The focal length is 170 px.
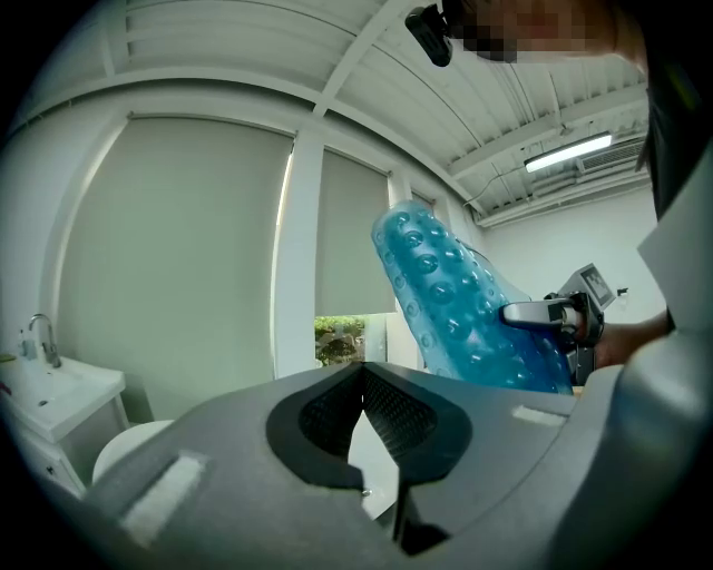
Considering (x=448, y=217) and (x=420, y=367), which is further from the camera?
(x=448, y=217)

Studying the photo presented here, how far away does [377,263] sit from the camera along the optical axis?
1.29 m

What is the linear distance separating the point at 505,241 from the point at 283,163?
3380mm

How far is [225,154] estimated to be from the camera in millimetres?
745

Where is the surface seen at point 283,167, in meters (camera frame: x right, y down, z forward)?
(-0.513, -0.788, 0.957)

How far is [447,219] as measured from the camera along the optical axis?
185.5 centimetres

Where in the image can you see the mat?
(457,312)

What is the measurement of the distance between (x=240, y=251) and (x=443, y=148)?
211.4cm

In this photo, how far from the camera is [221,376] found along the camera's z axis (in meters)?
0.64

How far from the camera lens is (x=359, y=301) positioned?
3.823 ft

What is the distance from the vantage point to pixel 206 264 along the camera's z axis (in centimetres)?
68.3

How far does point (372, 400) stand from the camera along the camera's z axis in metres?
0.09

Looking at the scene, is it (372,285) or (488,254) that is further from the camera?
(488,254)

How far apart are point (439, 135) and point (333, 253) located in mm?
1621

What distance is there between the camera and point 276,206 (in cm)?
91.7

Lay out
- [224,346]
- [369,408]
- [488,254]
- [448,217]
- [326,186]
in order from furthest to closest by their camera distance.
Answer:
[488,254] > [448,217] > [326,186] > [224,346] > [369,408]

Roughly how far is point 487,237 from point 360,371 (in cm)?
352.4

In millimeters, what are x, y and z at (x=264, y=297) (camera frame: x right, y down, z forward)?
(-505, 79, 831)
